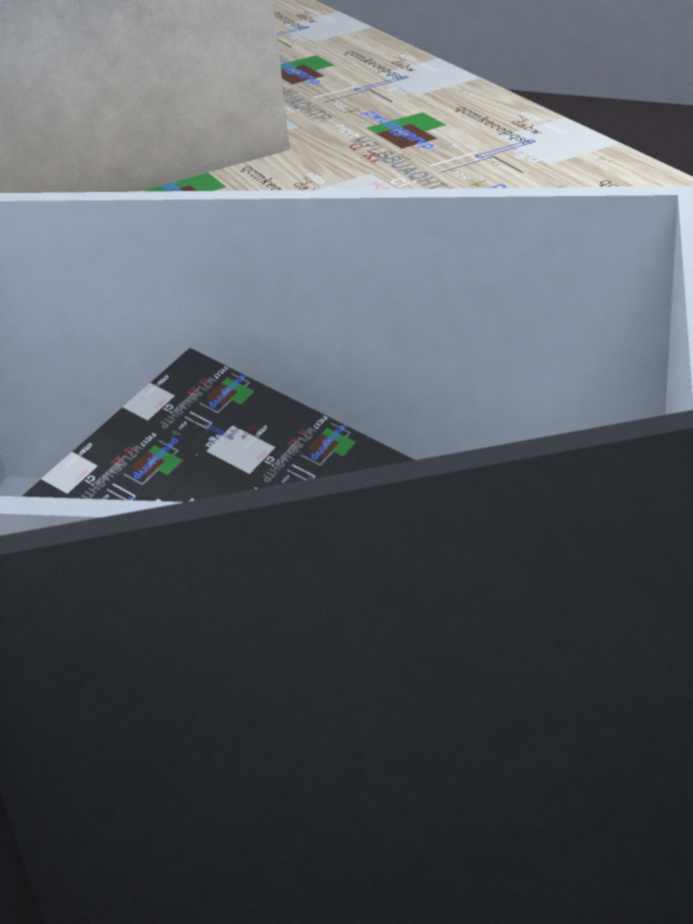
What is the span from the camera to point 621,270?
632 millimetres

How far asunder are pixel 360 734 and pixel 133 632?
80mm

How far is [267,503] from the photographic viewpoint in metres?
0.349

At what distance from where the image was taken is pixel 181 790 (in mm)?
398

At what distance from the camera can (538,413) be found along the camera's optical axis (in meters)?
0.685

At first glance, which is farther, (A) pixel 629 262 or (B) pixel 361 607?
(A) pixel 629 262

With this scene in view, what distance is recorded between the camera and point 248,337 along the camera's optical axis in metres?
0.688

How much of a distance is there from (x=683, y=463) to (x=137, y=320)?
1.274 ft

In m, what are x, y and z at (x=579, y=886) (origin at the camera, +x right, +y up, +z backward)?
(0.079, -0.144, -0.459)

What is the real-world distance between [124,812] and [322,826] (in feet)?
0.202

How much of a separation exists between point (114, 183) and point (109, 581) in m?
0.789

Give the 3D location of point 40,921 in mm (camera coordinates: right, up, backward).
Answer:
(-93, -140, -412)

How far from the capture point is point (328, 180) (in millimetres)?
1089

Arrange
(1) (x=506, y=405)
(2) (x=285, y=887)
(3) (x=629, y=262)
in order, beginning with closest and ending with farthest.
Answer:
(2) (x=285, y=887), (3) (x=629, y=262), (1) (x=506, y=405)

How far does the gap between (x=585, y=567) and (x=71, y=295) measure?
0.390 meters

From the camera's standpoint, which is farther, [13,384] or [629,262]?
[13,384]

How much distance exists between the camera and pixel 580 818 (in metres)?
0.440

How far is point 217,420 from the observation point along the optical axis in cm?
63.5

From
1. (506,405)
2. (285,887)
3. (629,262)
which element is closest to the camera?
(285,887)

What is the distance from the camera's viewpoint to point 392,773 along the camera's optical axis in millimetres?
411

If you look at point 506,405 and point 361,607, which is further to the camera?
point 506,405

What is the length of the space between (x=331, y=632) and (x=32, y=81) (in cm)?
76.0

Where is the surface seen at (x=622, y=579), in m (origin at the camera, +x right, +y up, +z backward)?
(0.078, -0.034, -0.386)
